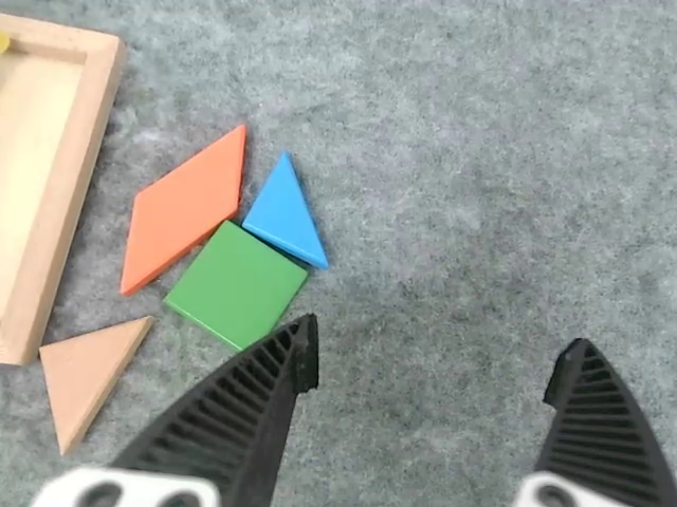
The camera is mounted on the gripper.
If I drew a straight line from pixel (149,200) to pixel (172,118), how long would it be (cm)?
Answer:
About 3.7 centimeters.
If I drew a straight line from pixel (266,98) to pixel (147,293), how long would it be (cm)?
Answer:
About 8.9 centimeters.
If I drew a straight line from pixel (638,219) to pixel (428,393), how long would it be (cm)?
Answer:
About 11.8 centimeters.
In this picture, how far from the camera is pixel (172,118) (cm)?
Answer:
About 18.5 centimeters.
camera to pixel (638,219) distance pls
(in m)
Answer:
About 0.204 meters.
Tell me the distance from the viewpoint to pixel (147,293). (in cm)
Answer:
About 16.9 centimeters.
